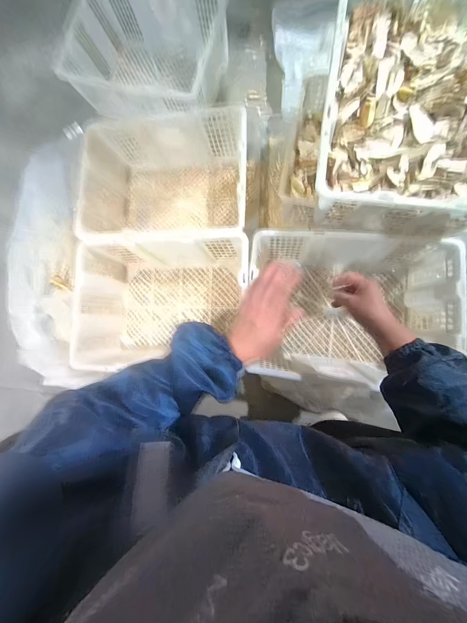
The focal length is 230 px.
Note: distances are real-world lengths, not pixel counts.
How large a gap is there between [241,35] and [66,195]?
83.4 cm

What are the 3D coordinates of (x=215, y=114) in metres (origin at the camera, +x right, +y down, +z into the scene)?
(-0.050, -0.546, 0.633)

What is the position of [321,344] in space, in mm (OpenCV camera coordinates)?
(251, 93, 665)

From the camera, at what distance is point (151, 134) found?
2.355 feet

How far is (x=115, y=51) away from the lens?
82.3 cm

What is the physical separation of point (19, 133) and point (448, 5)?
1.479 m

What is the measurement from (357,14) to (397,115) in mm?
248

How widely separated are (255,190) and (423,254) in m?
0.504

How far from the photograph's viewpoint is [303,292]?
680 mm

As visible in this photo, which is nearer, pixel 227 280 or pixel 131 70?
pixel 227 280

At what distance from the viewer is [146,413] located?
12.55 inches

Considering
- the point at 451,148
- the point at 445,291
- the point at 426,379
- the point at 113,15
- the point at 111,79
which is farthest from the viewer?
the point at 111,79

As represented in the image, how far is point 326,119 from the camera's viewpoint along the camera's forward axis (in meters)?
0.397

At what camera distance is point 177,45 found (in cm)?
77.7

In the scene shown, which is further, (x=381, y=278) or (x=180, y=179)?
(x=180, y=179)

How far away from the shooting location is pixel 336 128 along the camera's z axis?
44.2cm

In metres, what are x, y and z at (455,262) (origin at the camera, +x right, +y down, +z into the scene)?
(0.486, -0.107, 0.496)

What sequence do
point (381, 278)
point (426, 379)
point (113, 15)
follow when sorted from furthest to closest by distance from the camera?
1. point (113, 15)
2. point (381, 278)
3. point (426, 379)

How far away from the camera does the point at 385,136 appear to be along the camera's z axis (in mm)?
429

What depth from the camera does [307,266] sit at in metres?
0.675

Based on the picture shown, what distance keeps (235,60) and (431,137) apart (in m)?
0.763

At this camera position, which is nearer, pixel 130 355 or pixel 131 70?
pixel 130 355

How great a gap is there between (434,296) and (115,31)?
51.33 inches
